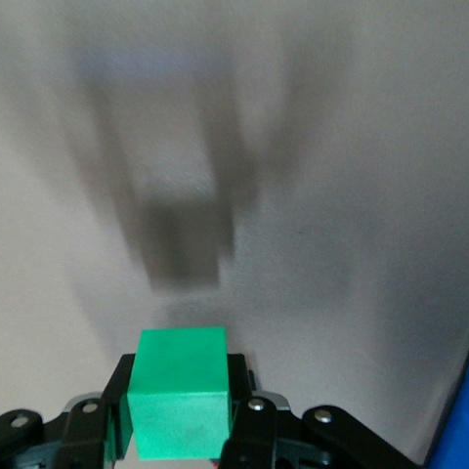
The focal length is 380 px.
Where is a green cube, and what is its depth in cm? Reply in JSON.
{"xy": [178, 395], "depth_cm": 12.4}
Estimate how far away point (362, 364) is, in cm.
23.9
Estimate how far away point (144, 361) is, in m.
0.139
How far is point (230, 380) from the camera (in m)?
0.135
